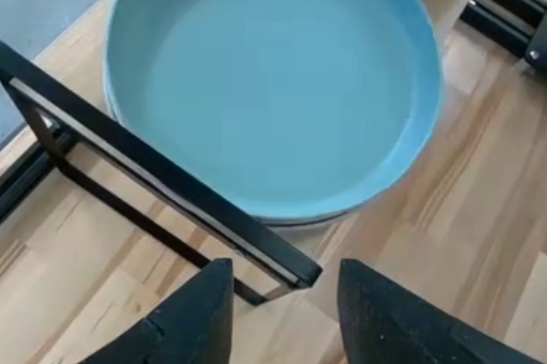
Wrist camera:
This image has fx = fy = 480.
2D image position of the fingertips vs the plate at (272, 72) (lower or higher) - lower
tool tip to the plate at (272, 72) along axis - 19.0 centimeters
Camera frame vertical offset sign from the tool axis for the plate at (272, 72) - up
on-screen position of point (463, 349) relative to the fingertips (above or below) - below
